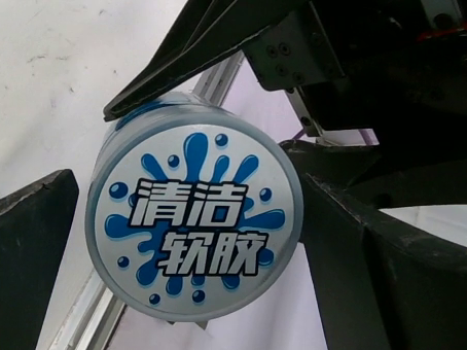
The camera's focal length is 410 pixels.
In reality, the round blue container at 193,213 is 6.5 centimetres wide.
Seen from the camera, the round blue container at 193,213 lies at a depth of 11.6 centimetres.
